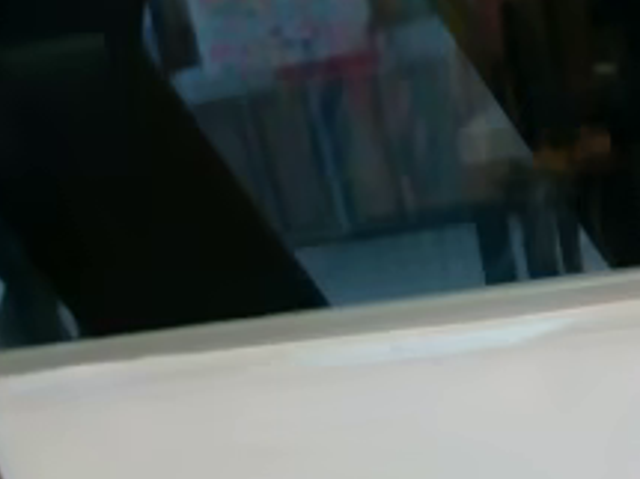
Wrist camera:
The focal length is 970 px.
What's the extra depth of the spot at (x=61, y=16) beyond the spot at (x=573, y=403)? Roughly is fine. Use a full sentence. The depth of the spot at (x=61, y=16) minus the depth of the spot at (x=573, y=403) comes out to 14 cm.
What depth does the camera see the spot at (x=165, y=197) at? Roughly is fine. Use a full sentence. The distance from the camera to the spot at (x=165, y=197) is 80 cm.
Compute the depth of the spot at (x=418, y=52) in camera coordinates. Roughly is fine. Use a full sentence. The spot at (x=418, y=52) is at a depth of 71 cm.
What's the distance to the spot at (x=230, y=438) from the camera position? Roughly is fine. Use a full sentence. The z-distance from the camera to the spot at (x=230, y=438) is 75 cm.
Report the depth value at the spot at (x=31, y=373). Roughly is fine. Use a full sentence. Measured from the camera, the spot at (x=31, y=373) is 81 cm away.
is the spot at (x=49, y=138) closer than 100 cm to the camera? yep
